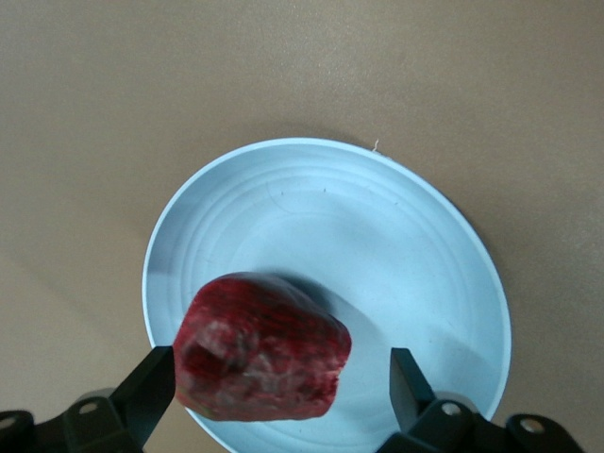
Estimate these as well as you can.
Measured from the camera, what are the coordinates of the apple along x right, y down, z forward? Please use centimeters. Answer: [-1.7, 4.6, 14.5]
